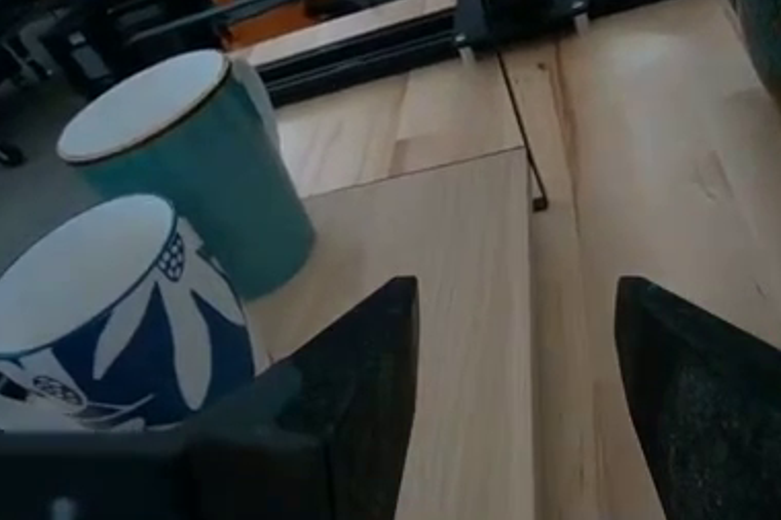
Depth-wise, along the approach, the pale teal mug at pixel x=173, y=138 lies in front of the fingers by 20.3 centimeters.
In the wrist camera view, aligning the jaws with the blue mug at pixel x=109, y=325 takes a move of 13.8 centimeters left and 6.8 centimeters down.
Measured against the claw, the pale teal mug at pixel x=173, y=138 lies left.
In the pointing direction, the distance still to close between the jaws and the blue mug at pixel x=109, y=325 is 10.8 centimeters.
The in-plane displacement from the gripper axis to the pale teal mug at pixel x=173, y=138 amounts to 14.9 centimeters left and 2.4 centimeters down.
